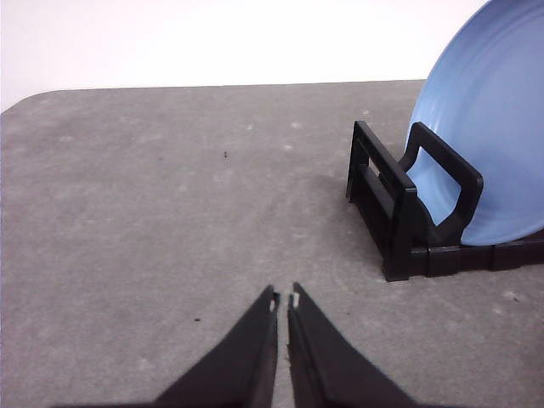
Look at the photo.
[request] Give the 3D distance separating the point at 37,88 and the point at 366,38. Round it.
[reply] 58 cm
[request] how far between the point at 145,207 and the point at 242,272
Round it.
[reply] 13 cm
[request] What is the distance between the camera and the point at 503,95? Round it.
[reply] 31 cm
